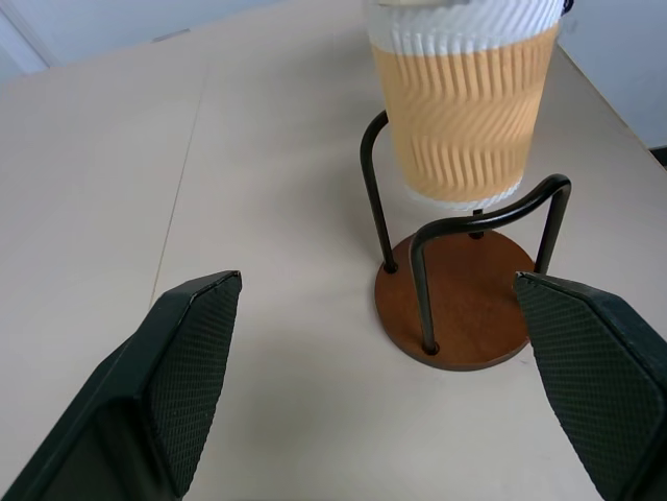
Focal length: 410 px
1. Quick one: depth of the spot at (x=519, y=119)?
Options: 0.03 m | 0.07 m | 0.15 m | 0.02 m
0.15 m
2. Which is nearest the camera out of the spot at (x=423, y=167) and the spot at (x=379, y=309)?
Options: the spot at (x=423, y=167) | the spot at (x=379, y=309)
the spot at (x=423, y=167)
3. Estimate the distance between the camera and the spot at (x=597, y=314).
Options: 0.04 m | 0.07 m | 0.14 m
0.07 m
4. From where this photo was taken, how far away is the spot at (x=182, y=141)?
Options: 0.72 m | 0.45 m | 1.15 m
0.45 m
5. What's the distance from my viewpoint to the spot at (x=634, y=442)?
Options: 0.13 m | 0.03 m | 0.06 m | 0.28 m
0.06 m
